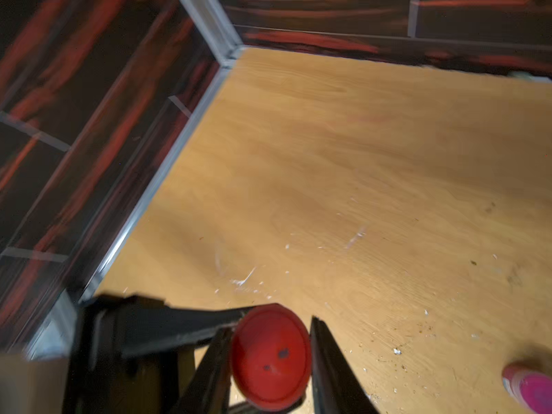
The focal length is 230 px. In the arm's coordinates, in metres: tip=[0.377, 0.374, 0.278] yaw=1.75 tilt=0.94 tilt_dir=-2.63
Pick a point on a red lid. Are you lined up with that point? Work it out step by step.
Red lid: pixel (268, 361)
Going straight down, the gripper lands at: (264, 337)
Gap right in the image ~ 0.005 m
Gap up in the image ~ -0.006 m
Image right, in the arm's axes = (cos(yaw), sin(yaw)) = (cos(1.75), sin(1.75)) = (-0.178, 0.984)
Image up, in the arm's axes = (-sin(yaw), cos(yaw)) = (-0.984, -0.178)
Move = gap right * image right + gap up * image up = 0.005 * (-0.178, 0.984) + (-0.006) * (-0.984, -0.178) = (0.005, 0.006) m
Goal = tip + move = (0.377, 0.374) + (0.005, 0.006) = (0.382, 0.380) m
Distance to move = sqrt(0.005**2 + 0.006**2) = 0.008 m
Lined up (within 0.02 m)? 0.008 < 0.02, so yes
